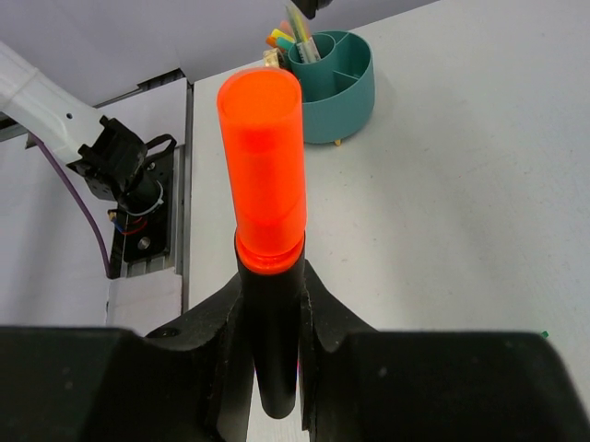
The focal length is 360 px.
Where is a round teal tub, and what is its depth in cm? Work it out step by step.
Location: (339, 103)
Edges: (322, 31), (348, 135)
Apparent size = √((348 − 322)² + (135 − 31)²) = 107 px
True size ≈ 13.9 cm
Depth = focal length × true size ÷ apparent size = 360 × 13.9 ÷ 107 = 46.8 cm
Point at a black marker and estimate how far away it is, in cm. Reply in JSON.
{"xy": [263, 184], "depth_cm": 6.6}
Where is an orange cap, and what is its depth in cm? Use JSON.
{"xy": [262, 157], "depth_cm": 6.2}
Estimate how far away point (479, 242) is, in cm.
40.1
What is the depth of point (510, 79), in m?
0.506
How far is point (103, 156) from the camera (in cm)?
43.7
